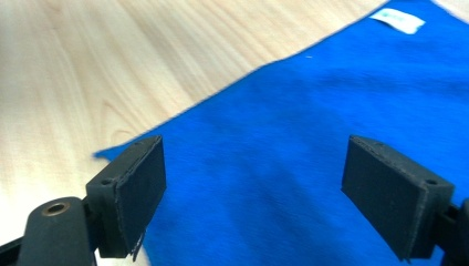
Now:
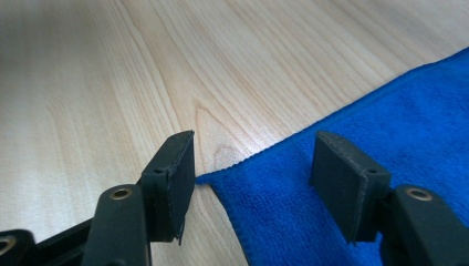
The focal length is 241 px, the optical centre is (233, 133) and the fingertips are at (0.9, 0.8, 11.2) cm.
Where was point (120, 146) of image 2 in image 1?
[43, 138]
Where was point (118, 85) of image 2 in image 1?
[47, 94]
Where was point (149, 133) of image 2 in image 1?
[66, 126]
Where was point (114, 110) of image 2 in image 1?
[41, 112]
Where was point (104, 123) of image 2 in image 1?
[32, 122]
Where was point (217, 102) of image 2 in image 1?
[120, 100]
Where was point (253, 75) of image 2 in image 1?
[149, 78]
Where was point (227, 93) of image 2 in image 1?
[128, 93]
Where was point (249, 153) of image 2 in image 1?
[138, 134]
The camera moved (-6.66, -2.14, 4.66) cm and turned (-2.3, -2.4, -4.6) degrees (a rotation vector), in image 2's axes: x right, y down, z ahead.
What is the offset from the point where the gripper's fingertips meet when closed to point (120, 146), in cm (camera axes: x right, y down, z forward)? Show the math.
In image 1: (43, 138)
Lens distortion: small
Without the rotation = (43, 138) rotated by (2.3, 2.4, 4.6) degrees = (59, 114)
Disparity in x = 59 - 120 = -61 px
Pixels from centre = 59 - 233 = -174 px
Depth = (focal length * move right - pixels from centre * move ahead) / disparity = (241 * (-6.66) - (-174) * 4.66) / (-61) = (-1605.06 - (-810.84)) / (-61) = -794.22 / (-61) = 13.0 cm
Right of the camera = (x - centre x) * depth / focal length = (120 - 233) * 13.0 / 241 = -6.1 cm
Down from the camera = (y - centre y) * depth / focal length = (146 - 133) * 13.0 / 241 = 0.7 cm
From the fingertips = (right, down, depth) - fingertips = (-6.1, 0.7, 13.0) - (0.9, 0.8, 11.2) = (-7.0, -0.1, 1.8) cm
Between the fingers? no
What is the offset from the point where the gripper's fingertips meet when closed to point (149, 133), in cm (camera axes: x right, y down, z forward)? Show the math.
In image 1: (66, 126)
Lens distortion: small
Without the rotation = (66, 126) rotated by (2.3, 2.4, 4.6) degrees = (81, 104)
Disparity in x = 81 - 149 = -68 px
Pixels from centre = 81 - 233 = -152 px
Depth = (focal length * move right - pixels from centre * move ahead) / disparity = (241 * (-6.66) - (-152) * 4.66) / (-68) = (-1605.06 - (-708.32)) / (-68) = -896.74 / (-68) = 13.2 cm
Right of the camera = (x - centre x) * depth / focal length = (149 - 233) * 13.2 / 241 = -4.6 cm
Down from the camera = (y - centre y) * depth / focal length = (133 - 133) * 13.2 / 241 = 0.0 cm
From the fingertips = (right, down, depth) - fingertips = (-4.6, 0.0, 13.2) - (0.9, 0.8, 11.2) = (-5.5, -0.8, 2.0) cm
Between the fingers? no
